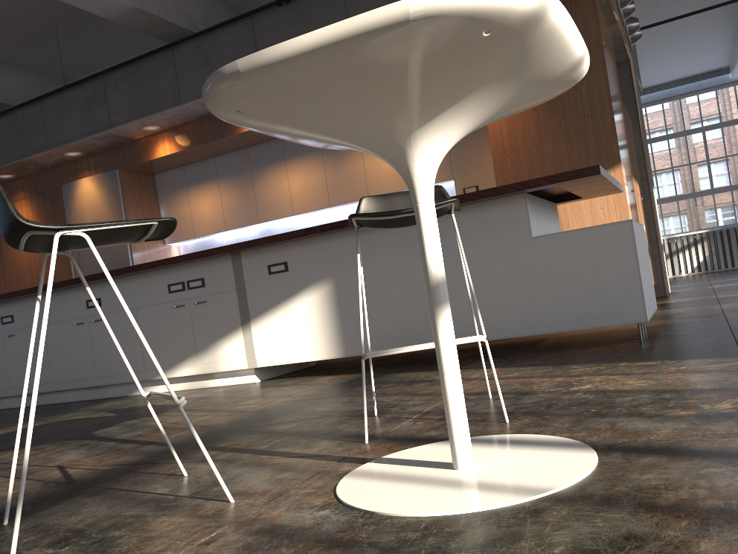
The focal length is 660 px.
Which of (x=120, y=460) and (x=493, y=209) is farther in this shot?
(x=493, y=209)

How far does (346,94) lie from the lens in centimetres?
137

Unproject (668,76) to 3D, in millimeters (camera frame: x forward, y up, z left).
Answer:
(12892, 3971, -5926)

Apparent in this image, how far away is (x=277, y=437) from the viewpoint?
94.2 inches

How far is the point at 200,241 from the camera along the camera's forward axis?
8.46 metres

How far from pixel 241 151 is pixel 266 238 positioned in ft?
12.4

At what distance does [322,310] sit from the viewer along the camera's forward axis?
4312 millimetres

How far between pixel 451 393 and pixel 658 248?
6.59 m

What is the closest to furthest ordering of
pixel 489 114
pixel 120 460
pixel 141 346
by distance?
pixel 489 114 → pixel 120 460 → pixel 141 346

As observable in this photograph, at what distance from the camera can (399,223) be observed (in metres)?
2.28

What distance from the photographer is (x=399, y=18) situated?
117 cm

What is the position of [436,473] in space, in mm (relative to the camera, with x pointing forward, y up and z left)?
(1548, -467, -160)

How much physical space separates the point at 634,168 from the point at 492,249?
3692 millimetres

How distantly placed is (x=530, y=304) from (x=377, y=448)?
1993 mm

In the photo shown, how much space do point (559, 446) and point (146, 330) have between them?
13.2 feet

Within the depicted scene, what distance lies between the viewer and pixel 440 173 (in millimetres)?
6722

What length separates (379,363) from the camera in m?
4.66

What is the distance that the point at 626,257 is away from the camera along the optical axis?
3452 millimetres

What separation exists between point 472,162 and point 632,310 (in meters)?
3.41

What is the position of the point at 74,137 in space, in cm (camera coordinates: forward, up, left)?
(758, 156, 329)

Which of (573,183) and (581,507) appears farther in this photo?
(573,183)

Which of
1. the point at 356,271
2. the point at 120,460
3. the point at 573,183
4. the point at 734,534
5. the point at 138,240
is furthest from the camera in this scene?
the point at 356,271

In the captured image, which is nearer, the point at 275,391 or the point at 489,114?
the point at 489,114
